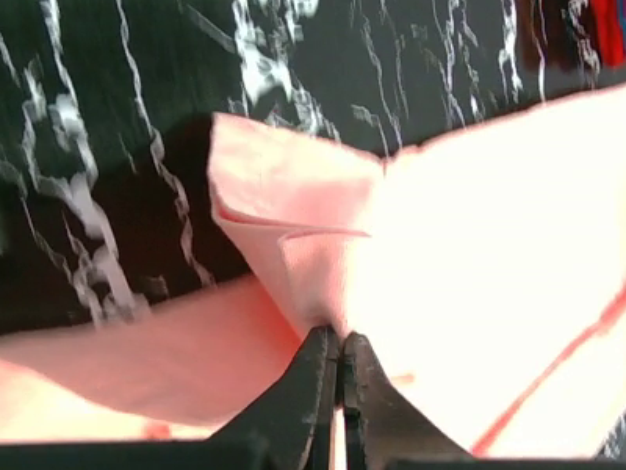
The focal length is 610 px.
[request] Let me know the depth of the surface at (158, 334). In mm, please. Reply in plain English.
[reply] The distance between the lens and the surface at (158, 334) is 248 mm.
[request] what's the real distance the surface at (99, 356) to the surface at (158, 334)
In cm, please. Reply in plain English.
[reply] distance from the surface at (99, 356) to the surface at (158, 334) is roughly 2.5 cm
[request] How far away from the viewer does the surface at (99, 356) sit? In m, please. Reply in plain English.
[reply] From where the picture was taken, the surface at (99, 356) is about 0.233 m away.
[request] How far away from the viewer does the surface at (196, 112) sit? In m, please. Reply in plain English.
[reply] Measured from the camera, the surface at (196, 112) is 0.263 m away.
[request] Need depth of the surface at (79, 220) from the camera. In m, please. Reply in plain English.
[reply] The camera sees the surface at (79, 220) at a depth of 0.232 m.
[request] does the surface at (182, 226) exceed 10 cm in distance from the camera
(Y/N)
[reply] Y.
